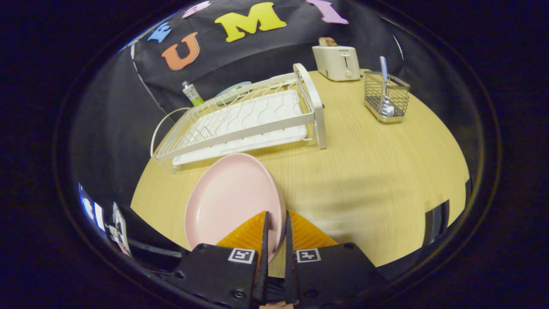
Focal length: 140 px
nearer of the small tube at pixel (191, 93) and the white dish rack at pixel (248, 118): the white dish rack
the wooden table at pixel (377, 171) range from camera: 0.167 meters
the cream toaster at pixel (337, 62) z distance from camera: 0.311 meters
